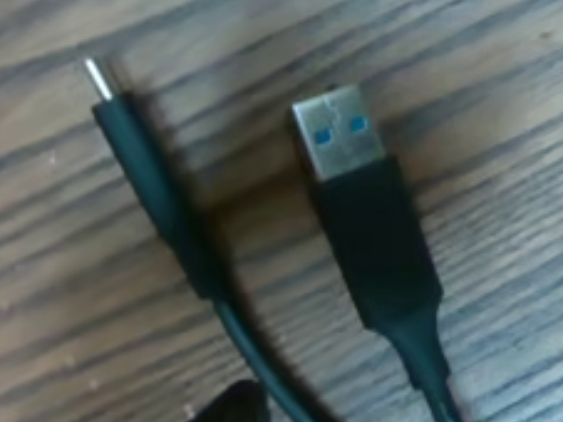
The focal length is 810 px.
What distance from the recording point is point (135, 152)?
0.135 m

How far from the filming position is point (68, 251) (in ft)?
0.467

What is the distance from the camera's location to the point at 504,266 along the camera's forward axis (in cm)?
13.6

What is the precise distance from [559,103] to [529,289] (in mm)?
33

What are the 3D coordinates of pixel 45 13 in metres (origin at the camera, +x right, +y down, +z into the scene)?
(-0.036, -0.032, 0.136)

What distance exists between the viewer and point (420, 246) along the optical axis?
0.128 m

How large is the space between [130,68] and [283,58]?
25mm

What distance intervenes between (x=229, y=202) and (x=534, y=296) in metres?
0.054

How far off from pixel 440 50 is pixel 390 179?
0.078 ft

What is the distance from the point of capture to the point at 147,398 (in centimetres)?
14.6

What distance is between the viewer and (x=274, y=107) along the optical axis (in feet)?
0.442

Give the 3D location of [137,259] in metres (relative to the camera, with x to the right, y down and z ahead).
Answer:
(-0.023, 0.008, 0.142)

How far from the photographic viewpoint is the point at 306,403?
143mm

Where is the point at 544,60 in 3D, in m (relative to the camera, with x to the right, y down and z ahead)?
(0.044, -0.025, 0.129)

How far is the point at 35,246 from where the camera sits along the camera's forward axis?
143 millimetres

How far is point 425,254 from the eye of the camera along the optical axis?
128mm

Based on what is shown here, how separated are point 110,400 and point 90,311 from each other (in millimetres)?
16
